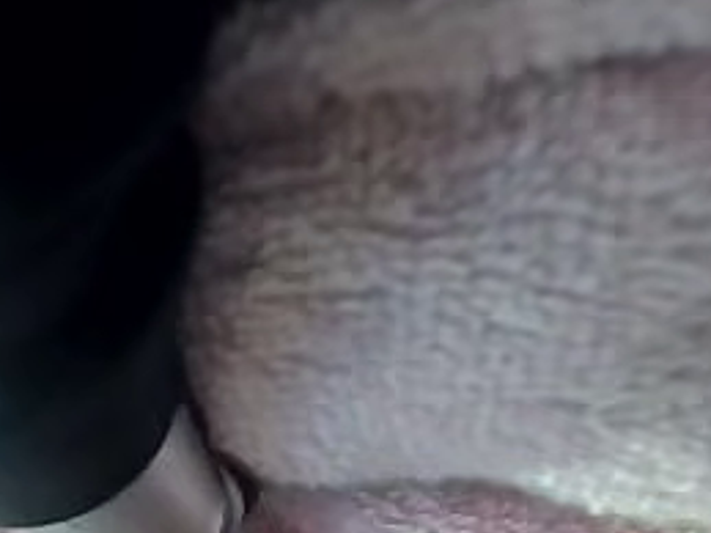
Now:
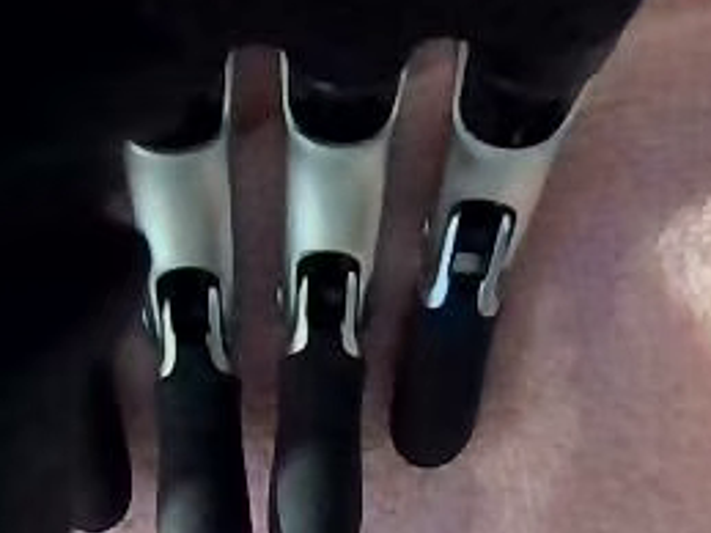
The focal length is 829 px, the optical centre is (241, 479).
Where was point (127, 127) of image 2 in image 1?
on the gripper
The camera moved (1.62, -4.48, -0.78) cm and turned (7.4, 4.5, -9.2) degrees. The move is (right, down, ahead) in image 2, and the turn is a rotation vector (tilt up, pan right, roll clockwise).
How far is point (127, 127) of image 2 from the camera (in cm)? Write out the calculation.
In image 1: it moves with the camera, so can't triangulate
Estimated depth ≈ 6.1 cm
